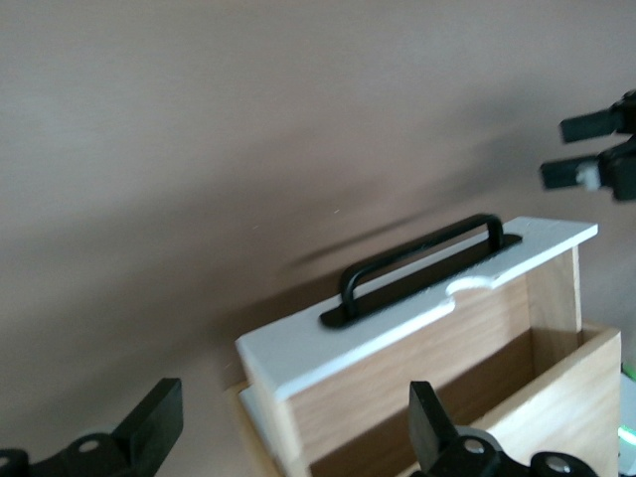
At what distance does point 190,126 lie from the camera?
352mm

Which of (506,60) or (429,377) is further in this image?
(506,60)

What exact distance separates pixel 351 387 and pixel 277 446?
0.082 meters

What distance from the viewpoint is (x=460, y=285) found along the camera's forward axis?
0.302m

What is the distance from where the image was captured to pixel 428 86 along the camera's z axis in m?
0.471

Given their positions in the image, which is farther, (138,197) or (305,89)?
(305,89)

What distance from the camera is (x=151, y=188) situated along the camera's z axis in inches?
13.59

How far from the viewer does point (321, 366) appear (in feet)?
0.787

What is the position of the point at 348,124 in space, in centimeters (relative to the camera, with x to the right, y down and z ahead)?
(3.0, -13.1, 42.8)

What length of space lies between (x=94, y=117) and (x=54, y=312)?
0.553 ft

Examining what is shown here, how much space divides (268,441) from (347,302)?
0.150m

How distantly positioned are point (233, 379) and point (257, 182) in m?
0.212

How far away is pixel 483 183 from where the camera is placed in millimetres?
545

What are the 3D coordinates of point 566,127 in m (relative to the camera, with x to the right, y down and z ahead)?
(0.269, -0.126, 0.417)

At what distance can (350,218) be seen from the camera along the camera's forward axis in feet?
1.477

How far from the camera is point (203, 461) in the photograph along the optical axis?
41.4 centimetres

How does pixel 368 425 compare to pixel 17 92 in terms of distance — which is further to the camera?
pixel 368 425

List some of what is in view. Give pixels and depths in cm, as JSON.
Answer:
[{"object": "handle", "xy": [423, 268], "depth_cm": 32.6}]
